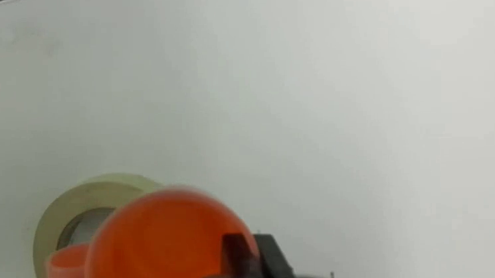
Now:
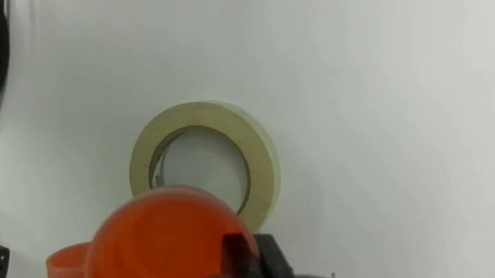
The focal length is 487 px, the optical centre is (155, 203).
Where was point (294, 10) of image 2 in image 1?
[164, 60]
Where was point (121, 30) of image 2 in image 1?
out of view
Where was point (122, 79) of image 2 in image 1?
[1, 171]
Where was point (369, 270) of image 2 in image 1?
out of view
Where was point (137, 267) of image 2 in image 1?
moved
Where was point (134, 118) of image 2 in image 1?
[26, 211]
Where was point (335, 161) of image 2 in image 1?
[253, 209]
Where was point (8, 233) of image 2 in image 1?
out of view
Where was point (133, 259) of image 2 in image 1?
moved
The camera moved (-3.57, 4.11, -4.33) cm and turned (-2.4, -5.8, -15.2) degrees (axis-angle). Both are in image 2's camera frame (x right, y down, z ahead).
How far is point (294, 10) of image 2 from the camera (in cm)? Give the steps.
Match in image 1: (164, 60)
Lens distortion: small
Corrected for the turn = (164, 60) rotated by (2.4, 5.8, 15.2) degrees = (254, 50)
Shift in x = 254 - 294 = -40 px
Pixels from centre = 254 - 155 = 99 px
Depth = (focal length * move right - pixels from centre * move ahead) / shift = (487 * (-3.57) - 99 * (-4.33)) / (-40) = (-1738.59 - (-428.67)) / (-40) = -1309.92 / (-40) = 32.7 cm
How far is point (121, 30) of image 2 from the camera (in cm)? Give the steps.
Match in image 1: out of view, so can't triangulate
Depth ~ 39.2 cm
